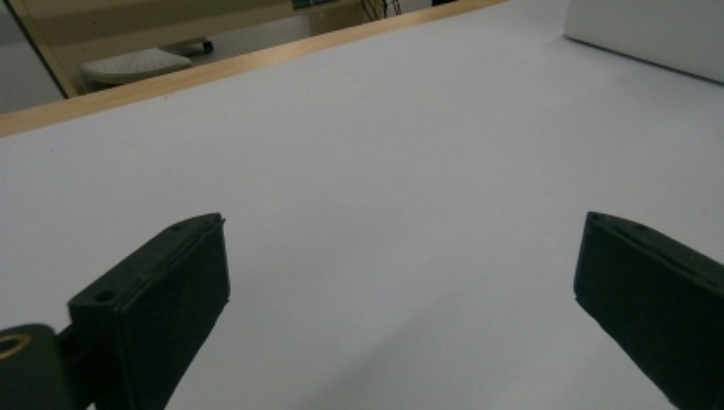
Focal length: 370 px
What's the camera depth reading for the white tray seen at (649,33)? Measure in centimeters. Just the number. 34.6
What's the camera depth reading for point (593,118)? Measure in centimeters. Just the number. 28.9
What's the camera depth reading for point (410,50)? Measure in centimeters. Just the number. 39.6
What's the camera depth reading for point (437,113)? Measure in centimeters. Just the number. 29.9
